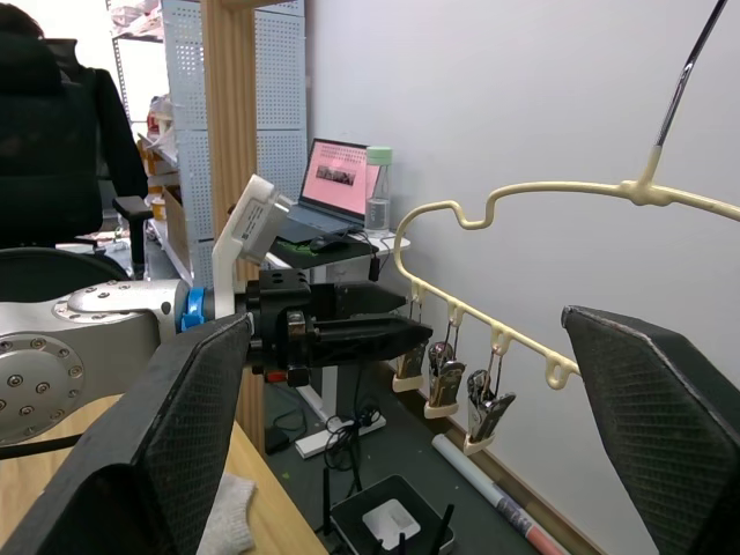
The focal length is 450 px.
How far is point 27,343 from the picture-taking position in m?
0.205

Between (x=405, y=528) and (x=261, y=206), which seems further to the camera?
(x=405, y=528)

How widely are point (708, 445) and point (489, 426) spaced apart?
23.0cm

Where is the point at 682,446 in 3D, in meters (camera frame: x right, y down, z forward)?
(0.047, 0.026, 0.067)

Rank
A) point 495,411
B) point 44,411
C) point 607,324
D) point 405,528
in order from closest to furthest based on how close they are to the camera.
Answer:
point 607,324
point 44,411
point 495,411
point 405,528

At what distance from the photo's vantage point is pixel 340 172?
1412 mm

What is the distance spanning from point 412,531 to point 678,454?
1.068 meters

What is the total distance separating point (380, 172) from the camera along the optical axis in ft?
4.216

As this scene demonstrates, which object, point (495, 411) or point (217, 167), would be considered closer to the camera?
point (495, 411)

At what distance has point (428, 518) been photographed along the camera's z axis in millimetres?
1030

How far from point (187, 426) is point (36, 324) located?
19.5 centimetres

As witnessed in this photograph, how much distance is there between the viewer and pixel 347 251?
45.20 inches

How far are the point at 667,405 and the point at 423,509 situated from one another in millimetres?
1114

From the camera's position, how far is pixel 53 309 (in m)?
0.230

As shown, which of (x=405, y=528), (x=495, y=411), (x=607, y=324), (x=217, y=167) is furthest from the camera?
(x=405, y=528)

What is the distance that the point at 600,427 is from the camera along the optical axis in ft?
0.304

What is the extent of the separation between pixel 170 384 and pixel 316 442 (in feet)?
4.188

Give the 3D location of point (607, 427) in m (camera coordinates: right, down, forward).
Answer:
(0.047, 0.030, 0.089)

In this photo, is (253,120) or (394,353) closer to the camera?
(394,353)

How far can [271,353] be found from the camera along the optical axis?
0.270 meters

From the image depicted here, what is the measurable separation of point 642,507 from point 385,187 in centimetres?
126.6

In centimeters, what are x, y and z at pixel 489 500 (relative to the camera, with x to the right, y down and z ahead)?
(30.0, 56.9, 113.9)

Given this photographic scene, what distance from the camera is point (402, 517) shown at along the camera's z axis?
40.06 inches
